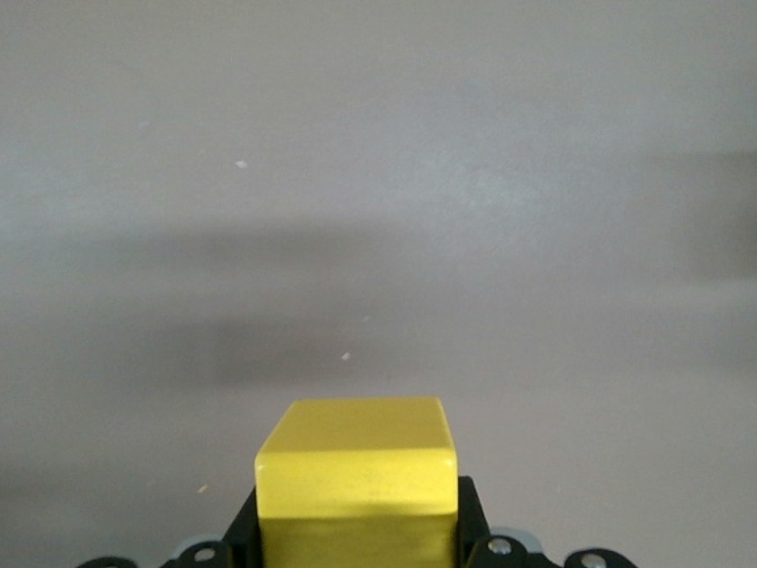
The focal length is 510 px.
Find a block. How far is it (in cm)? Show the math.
Pixel: (356, 475)
Edges: (259, 513), (455, 513)
Apparent size = 455 - 259 = 196 px
True size ≈ 5.0 cm
Depth = focal length × true size / apparent size = 510 × 5.0 / 196 = 13.0 cm
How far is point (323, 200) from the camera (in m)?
0.40
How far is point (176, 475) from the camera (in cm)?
44.0
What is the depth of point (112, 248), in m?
0.40
